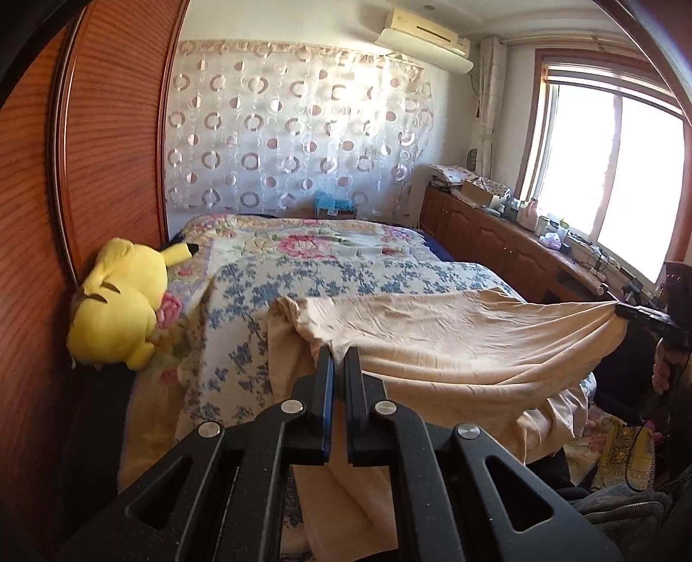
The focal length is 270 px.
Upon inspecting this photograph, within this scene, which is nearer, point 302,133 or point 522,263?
point 522,263

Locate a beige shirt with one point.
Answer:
[454, 337]

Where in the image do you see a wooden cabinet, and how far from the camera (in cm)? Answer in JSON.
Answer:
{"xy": [498, 242], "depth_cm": 151.1}

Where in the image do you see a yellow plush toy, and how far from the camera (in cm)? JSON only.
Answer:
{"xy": [117, 303], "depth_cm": 42.6}

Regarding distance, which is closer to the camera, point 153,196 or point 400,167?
point 153,196

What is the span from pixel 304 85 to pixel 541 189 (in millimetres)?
1953

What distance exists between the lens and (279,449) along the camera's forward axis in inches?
2.41

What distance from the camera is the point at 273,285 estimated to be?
1.386ft

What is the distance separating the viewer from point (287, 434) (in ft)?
0.231

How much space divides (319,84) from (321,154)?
574mm

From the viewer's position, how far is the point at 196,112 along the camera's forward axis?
1389 mm

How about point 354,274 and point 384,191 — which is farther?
point 384,191

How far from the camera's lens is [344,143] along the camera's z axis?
1845mm

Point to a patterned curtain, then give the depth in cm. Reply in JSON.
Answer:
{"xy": [294, 126], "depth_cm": 167.2}

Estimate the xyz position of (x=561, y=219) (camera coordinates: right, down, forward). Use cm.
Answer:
(148.8, -47.7, 128.7)

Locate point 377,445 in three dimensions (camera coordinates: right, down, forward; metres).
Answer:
(0.011, 0.044, 0.067)

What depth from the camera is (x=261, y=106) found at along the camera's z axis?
5.006ft

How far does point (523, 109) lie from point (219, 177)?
8.034 ft

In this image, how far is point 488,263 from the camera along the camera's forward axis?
159.9 cm

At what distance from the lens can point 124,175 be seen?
603 mm

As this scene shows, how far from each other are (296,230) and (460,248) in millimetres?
1258

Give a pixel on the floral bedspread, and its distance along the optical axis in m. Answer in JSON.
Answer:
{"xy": [346, 268], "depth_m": 0.502}

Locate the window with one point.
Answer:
(614, 151)
